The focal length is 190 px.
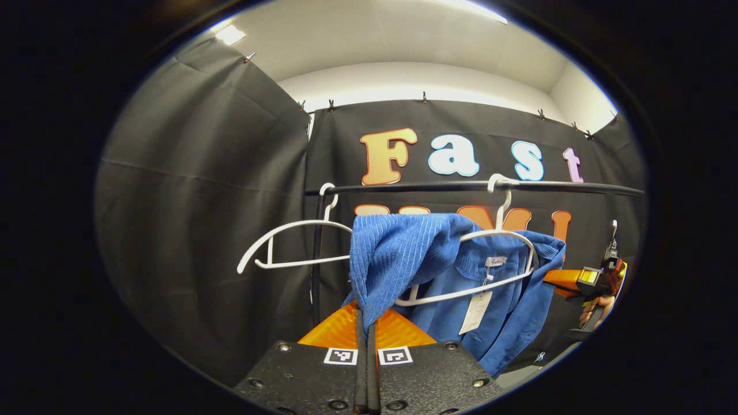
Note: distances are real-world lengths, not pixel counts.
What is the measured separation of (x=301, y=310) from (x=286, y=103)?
121.6cm

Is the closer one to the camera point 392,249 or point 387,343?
point 387,343

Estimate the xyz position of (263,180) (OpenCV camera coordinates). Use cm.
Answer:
(-43.0, -13.3, 65.8)

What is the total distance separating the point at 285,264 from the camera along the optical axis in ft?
0.971

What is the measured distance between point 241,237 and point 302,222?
0.410 m

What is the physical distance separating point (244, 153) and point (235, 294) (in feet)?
1.955

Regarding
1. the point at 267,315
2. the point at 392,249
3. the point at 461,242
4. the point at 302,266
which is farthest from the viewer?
the point at 302,266

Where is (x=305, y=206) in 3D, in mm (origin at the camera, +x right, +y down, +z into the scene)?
(-314, -19, 877)

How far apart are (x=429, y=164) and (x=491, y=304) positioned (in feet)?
2.213

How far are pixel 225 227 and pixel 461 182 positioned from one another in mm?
675

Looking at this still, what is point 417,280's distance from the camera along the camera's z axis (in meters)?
0.176

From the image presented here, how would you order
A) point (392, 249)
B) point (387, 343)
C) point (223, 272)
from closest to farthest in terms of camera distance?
point (387, 343)
point (392, 249)
point (223, 272)

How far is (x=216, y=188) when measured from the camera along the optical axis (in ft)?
1.469

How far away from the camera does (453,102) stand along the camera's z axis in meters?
0.758

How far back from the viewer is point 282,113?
72.5cm

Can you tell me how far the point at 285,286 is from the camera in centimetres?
71.4

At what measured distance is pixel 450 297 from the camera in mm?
204

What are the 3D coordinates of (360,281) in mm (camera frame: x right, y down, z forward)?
(-6, 61, 128)

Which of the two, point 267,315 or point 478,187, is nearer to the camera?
point 478,187

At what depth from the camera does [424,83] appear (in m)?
0.885

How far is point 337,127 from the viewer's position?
92.0cm

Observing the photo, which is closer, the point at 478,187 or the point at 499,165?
the point at 478,187

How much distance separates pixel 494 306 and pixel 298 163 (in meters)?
0.985
